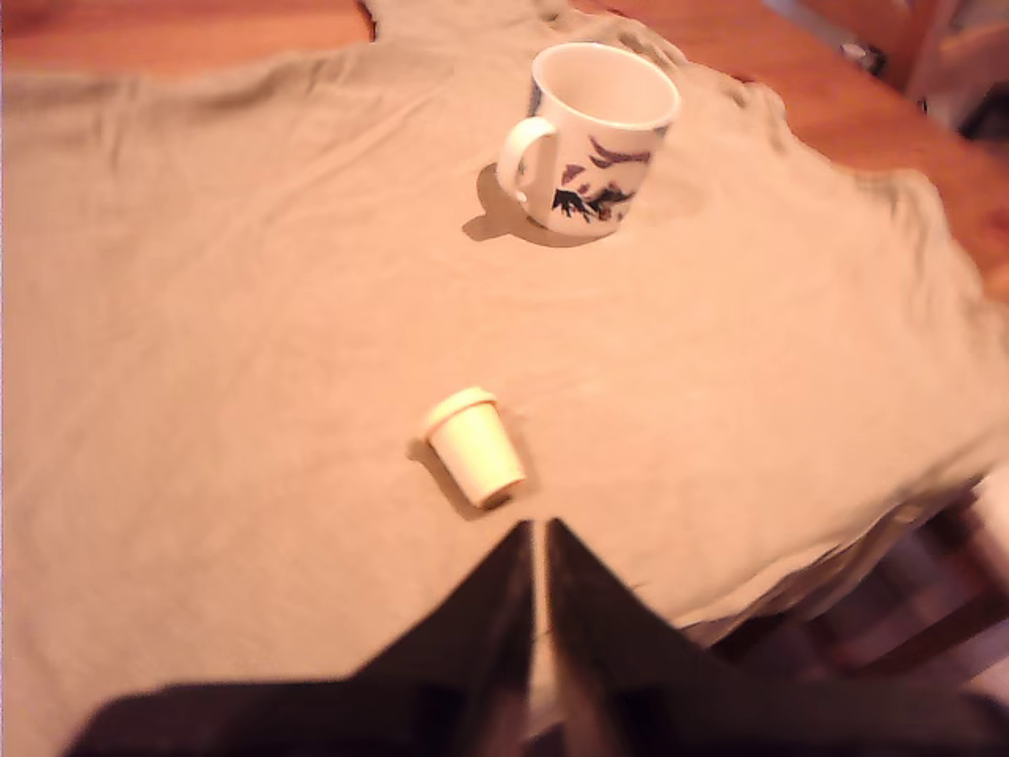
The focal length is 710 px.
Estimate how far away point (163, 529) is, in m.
0.26
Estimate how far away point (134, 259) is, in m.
0.34
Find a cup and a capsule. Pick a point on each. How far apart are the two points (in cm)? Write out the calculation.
Cup: pixel (590, 134), depth ~ 36.8 cm
Capsule: pixel (475, 447), depth ~ 28.5 cm
Difference across the image ~ 16.4 cm
Depth difference = 36.8 - 28.5 = 8.3 cm
Straight-line distance = sqrt(difference across the image**2 + depth difference**2) = sqrt(16.4**2 + 8.3**2) = 18.4 cm
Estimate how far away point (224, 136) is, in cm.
41.7
